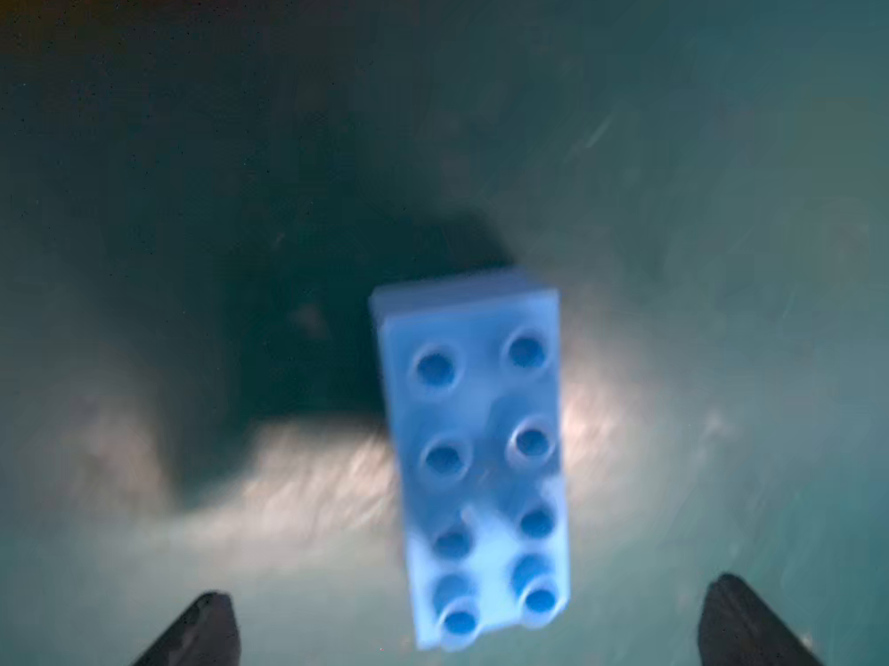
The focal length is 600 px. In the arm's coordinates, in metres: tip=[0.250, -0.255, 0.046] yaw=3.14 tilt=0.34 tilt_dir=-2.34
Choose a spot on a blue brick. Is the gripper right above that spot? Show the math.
Blue brick: pixel (471, 460)
Where the gripper would land: (434, 537)
Offset right in the picture ≈ 0.007 m
Offset up in the picture ≈ 0.013 m
Picture right, in the arm's axes = (cos(yaw), sin(yaw)) = (cos(3.14), sin(3.14)) = (-1.000, 0.002)
Picture up, in the arm's axes = (-sin(yaw), cos(yaw)) = (-0.002, -1.000)
Move = offset right · picture right + offset up · picture up = 0.007 · (-1.000, 0.002) + 0.013 · (-0.002, -1.000) = (-0.007, -0.013) m
Target = tip + move = (0.250, -0.255) + (-0.007, -0.013) = (0.243, -0.268) m
Length of the move = √((-0.007)² + (-0.013)²) = 0.015 m
Lined up (within 0.02 m)? 0.015 < 0.02, so yes
